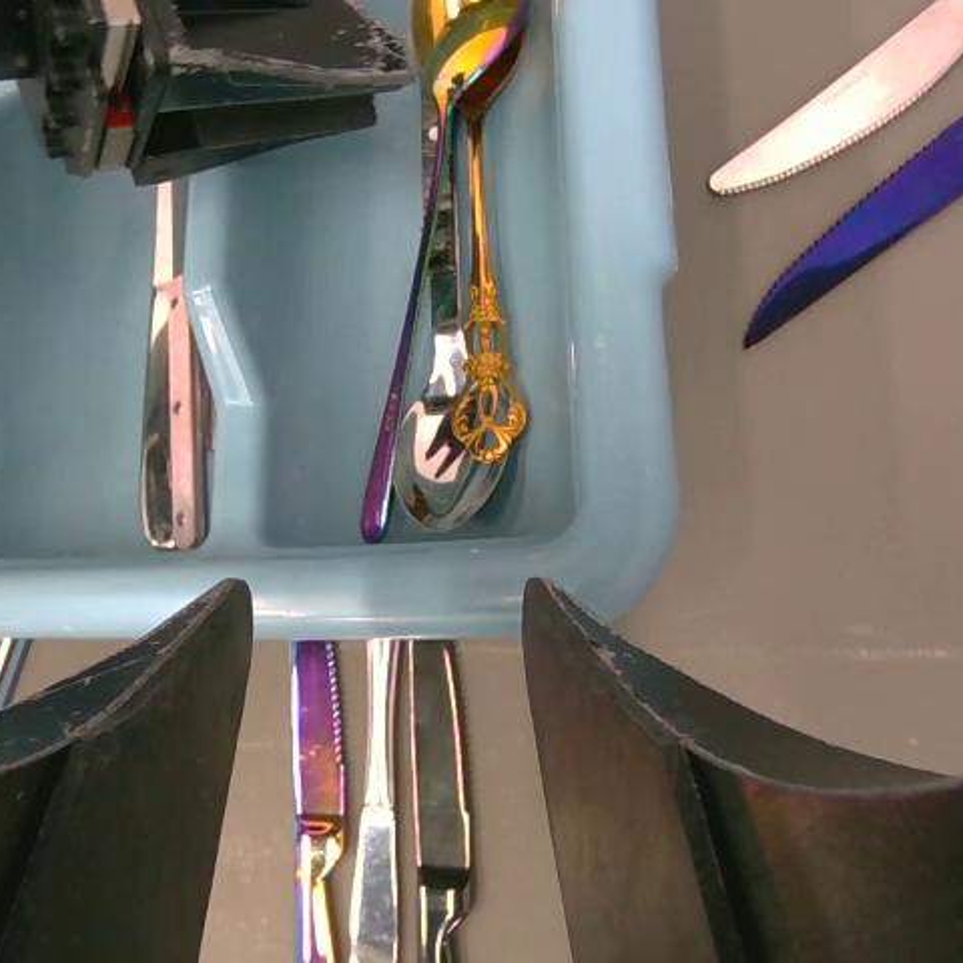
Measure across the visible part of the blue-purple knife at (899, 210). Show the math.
Physical size ≈ 1.7 cm
Edges: (881, 186), (912, 227)
Apparent size = √((912 - 881)² + (227 - 186)²) = 51 px
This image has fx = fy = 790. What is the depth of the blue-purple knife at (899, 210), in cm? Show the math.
Depth = focal length × physical size / apparent size = 790 × 1.7 / 51 = 26.3 cm
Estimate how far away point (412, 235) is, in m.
0.302
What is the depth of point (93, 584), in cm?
22.5
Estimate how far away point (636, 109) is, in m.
0.190
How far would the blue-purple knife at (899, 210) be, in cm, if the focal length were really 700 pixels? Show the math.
Depth = focal length × physical size / apparent size = 700 × 1.7 / 51 = 23.3 cm
